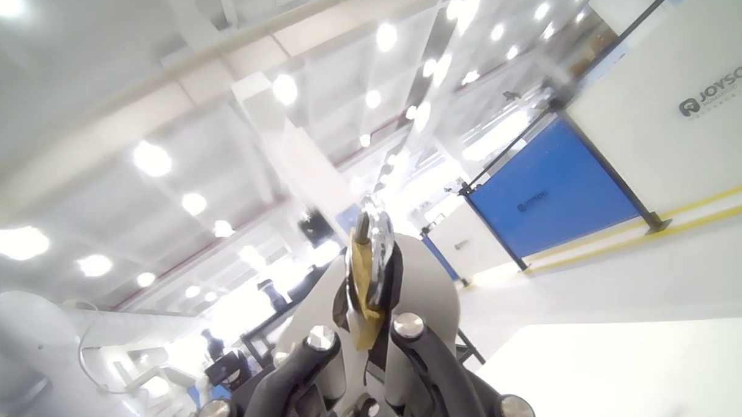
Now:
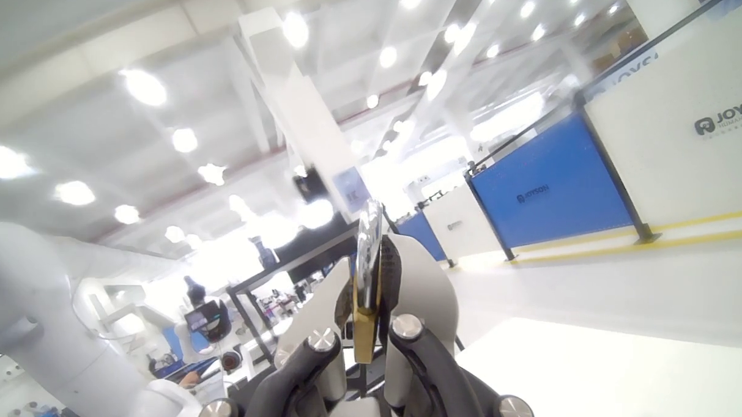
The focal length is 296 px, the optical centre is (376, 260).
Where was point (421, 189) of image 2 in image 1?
[423, 214]
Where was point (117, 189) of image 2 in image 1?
[134, 256]
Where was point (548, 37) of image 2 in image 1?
[522, 54]
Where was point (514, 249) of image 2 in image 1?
[525, 258]
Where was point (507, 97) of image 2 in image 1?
[493, 116]
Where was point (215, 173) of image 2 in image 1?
[225, 228]
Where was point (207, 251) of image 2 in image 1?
[223, 304]
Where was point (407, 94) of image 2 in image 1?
[396, 129]
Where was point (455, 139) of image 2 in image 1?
[449, 162]
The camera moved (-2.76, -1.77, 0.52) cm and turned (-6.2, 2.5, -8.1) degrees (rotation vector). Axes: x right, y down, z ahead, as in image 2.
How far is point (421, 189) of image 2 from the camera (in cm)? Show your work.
In image 1: (423, 214)
Lens distortion: small
Without the rotation = (423, 214) rotated by (6.2, -2.5, 8.1) degrees = (419, 187)
Parallax in x = 419 - 421 = -2 px, too small to triangulate
Depth ≈ 573.0 cm
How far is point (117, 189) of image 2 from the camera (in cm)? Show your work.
In image 1: (134, 256)
Lens distortion: too large to triangulate
Depth ≈ 409.2 cm
